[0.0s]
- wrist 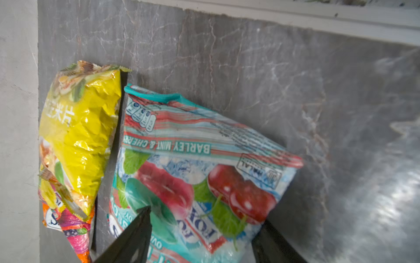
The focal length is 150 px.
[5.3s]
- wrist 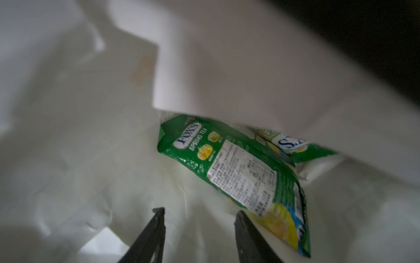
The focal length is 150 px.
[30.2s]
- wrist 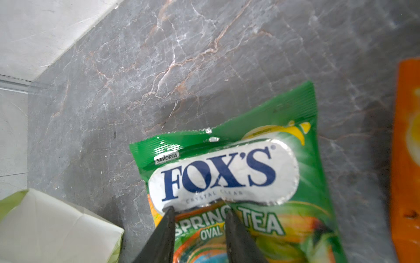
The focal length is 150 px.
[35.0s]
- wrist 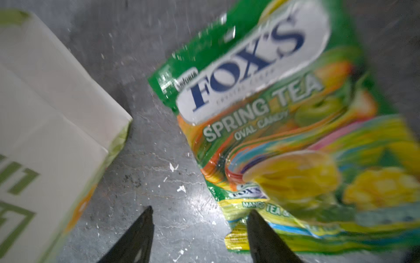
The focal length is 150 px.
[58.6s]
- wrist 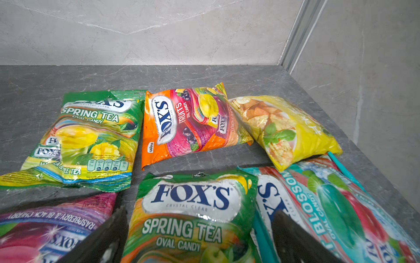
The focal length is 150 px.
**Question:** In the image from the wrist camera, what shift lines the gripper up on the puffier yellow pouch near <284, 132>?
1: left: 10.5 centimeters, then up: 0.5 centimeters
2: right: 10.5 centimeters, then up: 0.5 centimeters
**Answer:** 2

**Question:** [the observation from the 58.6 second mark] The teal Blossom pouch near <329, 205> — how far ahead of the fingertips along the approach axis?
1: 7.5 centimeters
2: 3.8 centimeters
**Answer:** 2

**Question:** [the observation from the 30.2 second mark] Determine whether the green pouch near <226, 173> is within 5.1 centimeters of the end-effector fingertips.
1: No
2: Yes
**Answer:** 2

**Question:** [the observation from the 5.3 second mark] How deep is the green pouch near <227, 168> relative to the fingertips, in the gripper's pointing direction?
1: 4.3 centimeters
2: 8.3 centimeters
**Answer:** 1

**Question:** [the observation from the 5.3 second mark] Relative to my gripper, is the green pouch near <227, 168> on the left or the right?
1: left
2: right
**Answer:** 2

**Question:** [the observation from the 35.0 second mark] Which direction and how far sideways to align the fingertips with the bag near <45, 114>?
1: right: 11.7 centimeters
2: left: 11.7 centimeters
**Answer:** 2

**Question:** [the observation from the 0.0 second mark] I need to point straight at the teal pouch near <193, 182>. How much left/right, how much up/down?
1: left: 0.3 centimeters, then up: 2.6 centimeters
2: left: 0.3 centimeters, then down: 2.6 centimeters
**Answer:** 1

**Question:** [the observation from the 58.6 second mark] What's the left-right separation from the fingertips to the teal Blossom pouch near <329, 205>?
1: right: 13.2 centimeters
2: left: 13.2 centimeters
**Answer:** 1

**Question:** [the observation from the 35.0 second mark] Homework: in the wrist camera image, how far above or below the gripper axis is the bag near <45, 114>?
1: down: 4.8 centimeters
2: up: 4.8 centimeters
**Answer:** 2

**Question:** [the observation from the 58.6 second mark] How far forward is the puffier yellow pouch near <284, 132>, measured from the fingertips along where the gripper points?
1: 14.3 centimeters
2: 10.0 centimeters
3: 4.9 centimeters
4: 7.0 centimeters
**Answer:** 2

